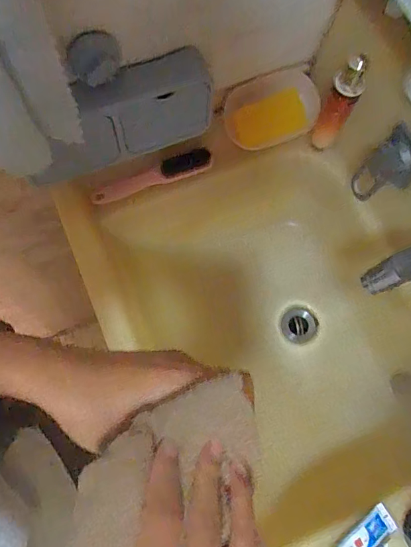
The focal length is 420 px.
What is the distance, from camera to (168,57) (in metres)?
0.486

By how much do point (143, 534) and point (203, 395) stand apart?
78 mm

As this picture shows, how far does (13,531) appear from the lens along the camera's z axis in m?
0.282

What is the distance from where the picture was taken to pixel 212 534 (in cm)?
20.8

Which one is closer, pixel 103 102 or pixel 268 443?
pixel 103 102

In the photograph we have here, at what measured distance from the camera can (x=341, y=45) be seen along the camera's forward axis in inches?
21.92

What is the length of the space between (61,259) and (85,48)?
0.503m

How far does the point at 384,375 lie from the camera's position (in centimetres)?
65.5

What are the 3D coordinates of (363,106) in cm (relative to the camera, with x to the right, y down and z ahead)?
(22.0, -23.2, 57.6)

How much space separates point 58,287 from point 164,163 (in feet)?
1.548

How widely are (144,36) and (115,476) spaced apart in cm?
44.8

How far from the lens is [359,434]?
638mm

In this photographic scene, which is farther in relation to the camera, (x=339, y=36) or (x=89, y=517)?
(x=339, y=36)

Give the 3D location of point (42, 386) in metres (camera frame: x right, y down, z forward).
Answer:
(-0.102, 0.070, 0.259)

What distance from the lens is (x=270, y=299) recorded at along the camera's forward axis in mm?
722

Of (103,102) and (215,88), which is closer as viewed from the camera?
(103,102)

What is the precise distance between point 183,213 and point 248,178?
11.4cm

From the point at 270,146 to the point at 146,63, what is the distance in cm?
21.8

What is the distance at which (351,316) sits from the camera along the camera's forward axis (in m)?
0.694

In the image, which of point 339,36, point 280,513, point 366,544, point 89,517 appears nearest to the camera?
point 89,517

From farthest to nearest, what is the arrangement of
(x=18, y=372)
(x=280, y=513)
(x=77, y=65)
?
(x=280, y=513) → (x=77, y=65) → (x=18, y=372)

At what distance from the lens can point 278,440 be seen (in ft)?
2.205

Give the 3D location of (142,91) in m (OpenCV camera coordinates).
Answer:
(-0.072, -0.209, 0.475)
